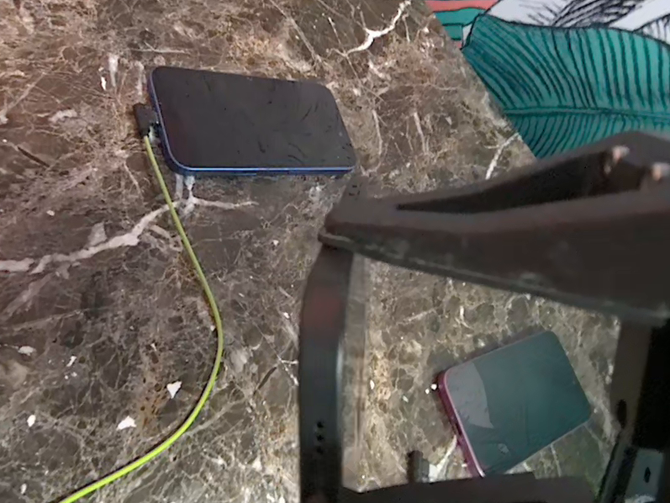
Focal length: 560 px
Operator: Say which is nearer to the lens: the point at (231, 50) or the point at (653, 9).
A) the point at (231, 50) B) the point at (653, 9)
Robot: A
Operator: Estimate depth: the point at (453, 390).
A) 7 inches B) 15 inches C) 32 inches D) 66 inches
Robot: B
Operator: between the point at (21, 73) and the point at (487, 480) which is further from camera
A) the point at (21, 73) B) the point at (487, 480)
Robot: A
